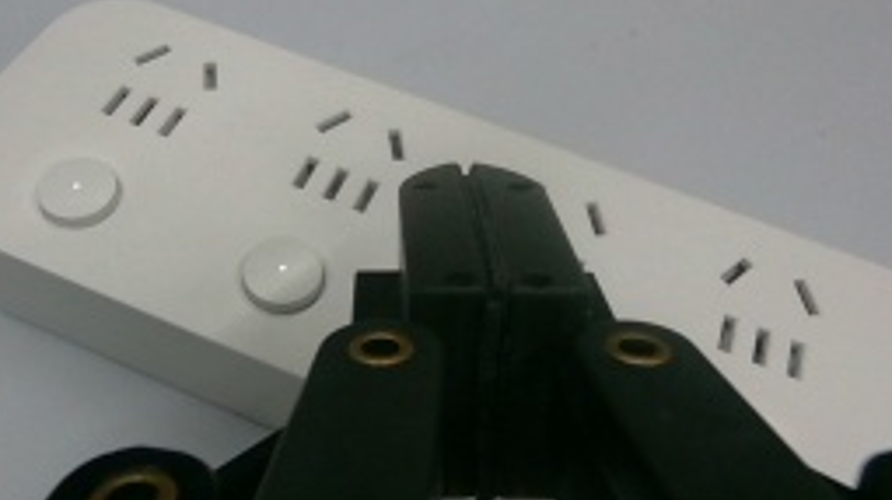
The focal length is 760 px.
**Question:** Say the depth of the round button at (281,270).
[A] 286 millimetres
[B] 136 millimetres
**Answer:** [B] 136 millimetres

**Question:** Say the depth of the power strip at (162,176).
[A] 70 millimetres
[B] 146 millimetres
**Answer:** [B] 146 millimetres

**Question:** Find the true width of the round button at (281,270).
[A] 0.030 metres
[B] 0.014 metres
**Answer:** [B] 0.014 metres

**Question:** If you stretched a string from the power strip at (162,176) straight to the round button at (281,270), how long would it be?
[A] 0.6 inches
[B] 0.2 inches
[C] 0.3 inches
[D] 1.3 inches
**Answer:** [D] 1.3 inches

